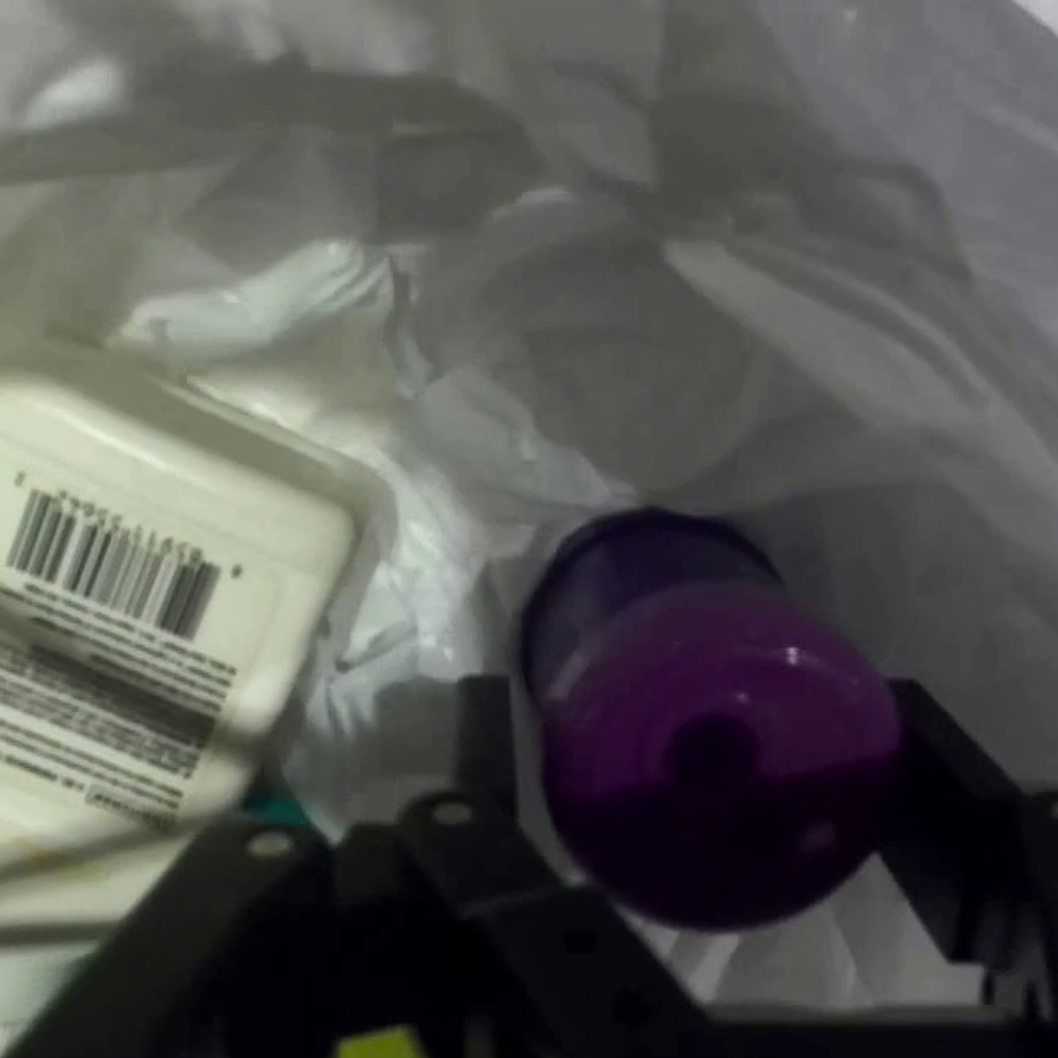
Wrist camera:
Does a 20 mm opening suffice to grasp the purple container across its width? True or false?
False.
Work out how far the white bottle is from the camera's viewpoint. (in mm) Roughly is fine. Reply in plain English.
It's 156 mm away.
